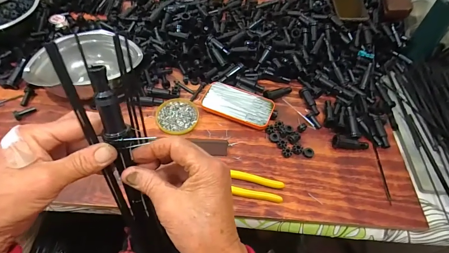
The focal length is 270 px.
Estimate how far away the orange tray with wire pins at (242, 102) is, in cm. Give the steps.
Edges: (205, 93), (270, 116)
True size ≈ 14.5 cm
Apparent size = sqrt((270 - 205)^2 + (116 - 93)^2) = 69 px
Distance from the camera = focal length * true size / apparent size = 270 * 14.5 / 69 = 56.7 cm
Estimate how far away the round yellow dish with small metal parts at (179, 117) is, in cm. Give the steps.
Edges: (155, 116), (199, 116)
True size ≈ 8.9 cm
Apparent size = 199 - 155 = 44 px
Distance from the camera = focal length * true size / apparent size = 270 * 8.9 / 44 = 54.6 cm
